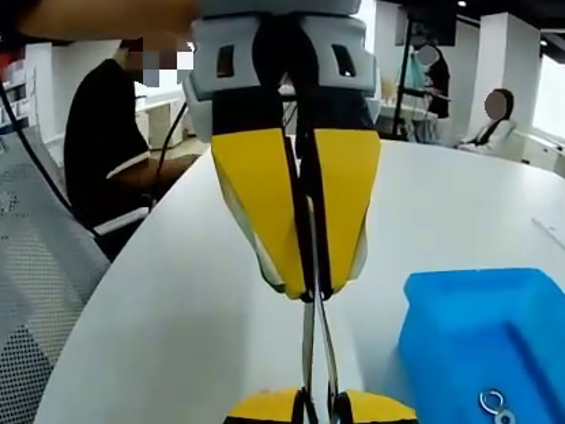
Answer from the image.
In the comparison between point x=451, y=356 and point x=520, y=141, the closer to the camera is point x=451, y=356.
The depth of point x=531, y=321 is 14.1 centimeters.
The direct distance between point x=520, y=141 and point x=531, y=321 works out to 382.9 centimeters.
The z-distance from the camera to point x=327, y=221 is 7.4 centimeters.
